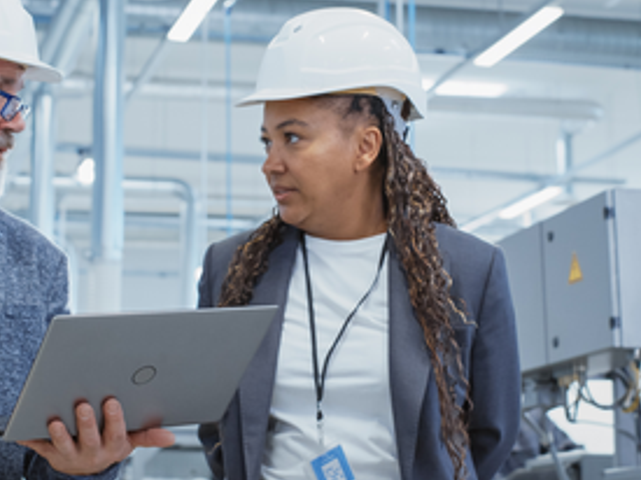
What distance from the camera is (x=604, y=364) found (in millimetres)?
4087

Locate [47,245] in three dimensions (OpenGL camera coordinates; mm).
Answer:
(-334, -7, -1780)

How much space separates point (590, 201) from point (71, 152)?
11.3 metres

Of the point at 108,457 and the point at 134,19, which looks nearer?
the point at 108,457

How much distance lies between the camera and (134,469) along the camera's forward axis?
803 centimetres

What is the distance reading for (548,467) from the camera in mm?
4515

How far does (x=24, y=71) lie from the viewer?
69.2 inches

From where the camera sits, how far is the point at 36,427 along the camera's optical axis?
140 centimetres

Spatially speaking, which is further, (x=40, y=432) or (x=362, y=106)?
(x=362, y=106)

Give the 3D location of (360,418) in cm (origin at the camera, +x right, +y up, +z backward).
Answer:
(5, -22, -182)

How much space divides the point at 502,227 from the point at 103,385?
1603 cm

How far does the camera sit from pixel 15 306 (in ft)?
5.44

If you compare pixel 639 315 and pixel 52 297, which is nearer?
pixel 52 297

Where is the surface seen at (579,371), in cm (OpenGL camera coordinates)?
(76, -39, -428)

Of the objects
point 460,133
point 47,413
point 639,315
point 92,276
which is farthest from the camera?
point 460,133

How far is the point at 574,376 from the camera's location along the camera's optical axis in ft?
14.3

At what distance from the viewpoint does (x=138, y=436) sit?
5.20 ft

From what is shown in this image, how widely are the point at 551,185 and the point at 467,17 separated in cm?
247

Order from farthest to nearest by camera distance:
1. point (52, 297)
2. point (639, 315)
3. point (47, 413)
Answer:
point (639, 315)
point (52, 297)
point (47, 413)

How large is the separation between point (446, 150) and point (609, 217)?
34.9ft

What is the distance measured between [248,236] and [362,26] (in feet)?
1.10

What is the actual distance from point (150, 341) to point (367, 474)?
482 millimetres

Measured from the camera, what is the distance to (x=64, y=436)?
1.43 metres
